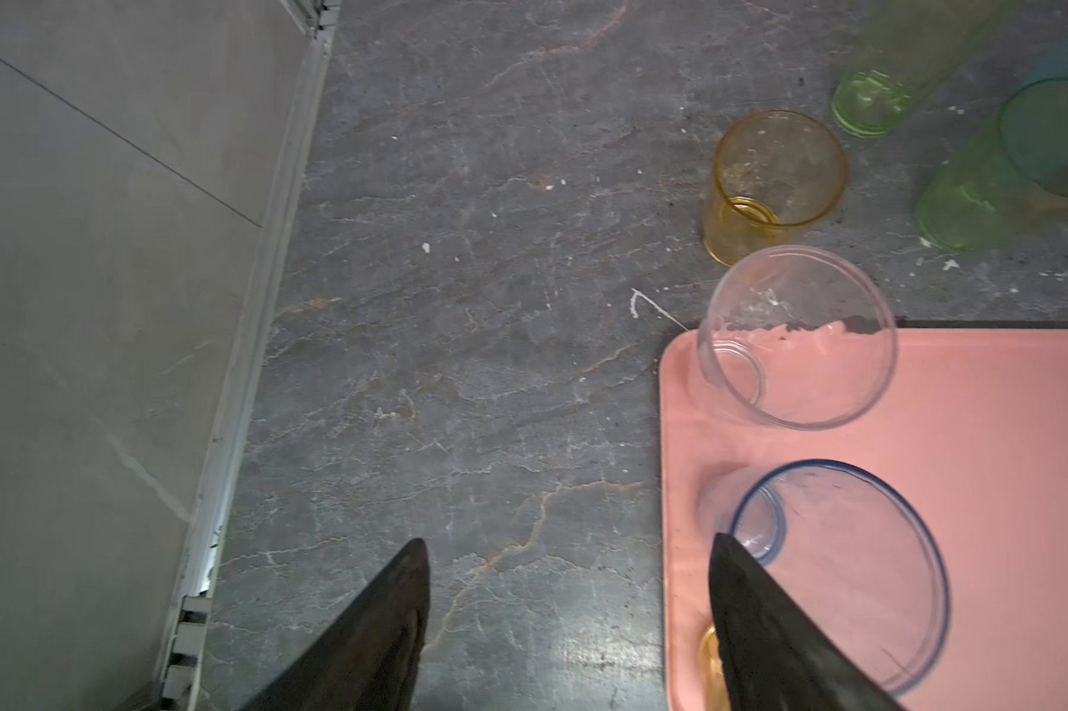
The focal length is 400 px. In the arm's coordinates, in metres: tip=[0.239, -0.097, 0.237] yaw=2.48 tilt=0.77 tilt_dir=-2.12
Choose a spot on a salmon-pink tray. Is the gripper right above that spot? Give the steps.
Salmon-pink tray: pixel (999, 434)
Going straight down, the gripper lands at: (598, 500)
Error right in the image ~ 0.291 m
Error up in the image ~ 0.041 m
Image right, in the arm's axes = (cos(yaw), sin(yaw)) = (cos(2.48), sin(2.48)) = (-0.789, 0.614)
Image up, in the arm's axes = (-sin(yaw), cos(yaw)) = (-0.614, -0.789)
Move = error right * image right + error up * image up = 0.291 * (-0.789, 0.614) + 0.041 * (-0.614, -0.789) = (-0.255, 0.146) m
Goal = tip + move = (0.239, -0.097) + (-0.255, 0.146) = (-0.016, 0.049) m
Distance to move = sqrt((-0.255)**2 + 0.146**2) = 0.294 m
Lined up (within 0.02 m)? 0.294 >= 0.02, so no
